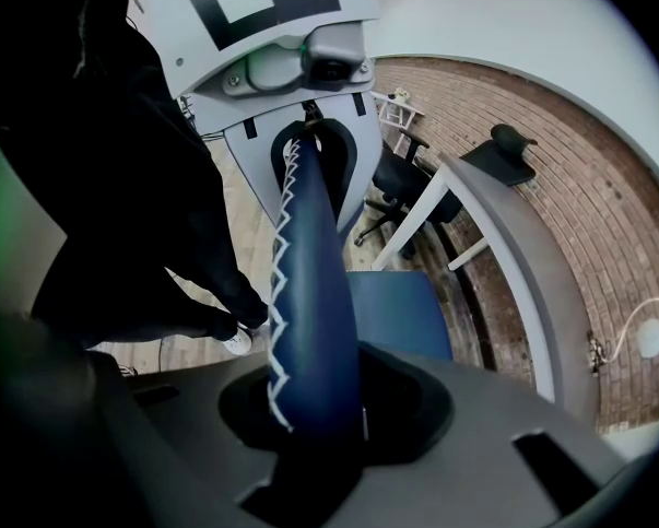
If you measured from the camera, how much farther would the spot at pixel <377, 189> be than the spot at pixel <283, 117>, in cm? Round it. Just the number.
140
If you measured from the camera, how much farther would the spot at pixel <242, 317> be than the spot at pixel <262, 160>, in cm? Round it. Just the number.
51
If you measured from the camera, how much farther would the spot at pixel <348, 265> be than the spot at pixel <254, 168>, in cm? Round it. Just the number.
90
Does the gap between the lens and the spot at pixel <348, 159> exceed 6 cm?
yes
